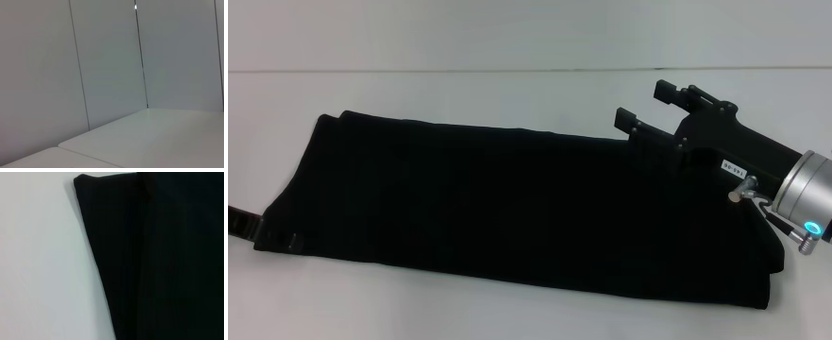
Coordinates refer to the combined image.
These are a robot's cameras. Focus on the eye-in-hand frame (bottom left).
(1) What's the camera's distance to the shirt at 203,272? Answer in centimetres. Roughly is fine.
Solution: Looks like 25 cm.
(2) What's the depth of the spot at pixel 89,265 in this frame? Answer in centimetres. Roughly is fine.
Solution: Around 23 cm.
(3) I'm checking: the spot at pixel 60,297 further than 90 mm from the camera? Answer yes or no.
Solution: yes
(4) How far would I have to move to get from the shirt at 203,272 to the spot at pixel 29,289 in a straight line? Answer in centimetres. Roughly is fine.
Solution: 14 cm
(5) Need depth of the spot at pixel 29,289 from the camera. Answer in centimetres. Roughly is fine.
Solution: It's about 21 cm away.
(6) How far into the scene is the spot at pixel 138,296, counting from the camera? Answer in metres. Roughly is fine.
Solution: Roughly 0.23 m.
